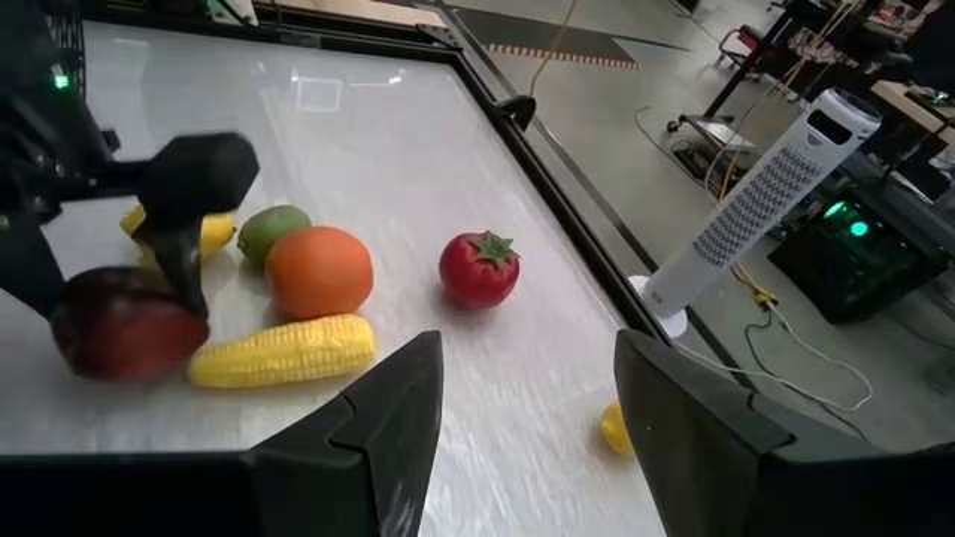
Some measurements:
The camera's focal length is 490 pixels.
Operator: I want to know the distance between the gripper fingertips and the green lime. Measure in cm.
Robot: 32.0
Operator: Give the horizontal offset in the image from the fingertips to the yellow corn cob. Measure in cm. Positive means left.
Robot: 14.3
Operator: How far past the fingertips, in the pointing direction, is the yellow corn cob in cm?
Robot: 18.2
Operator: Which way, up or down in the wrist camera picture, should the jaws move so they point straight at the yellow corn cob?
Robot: down
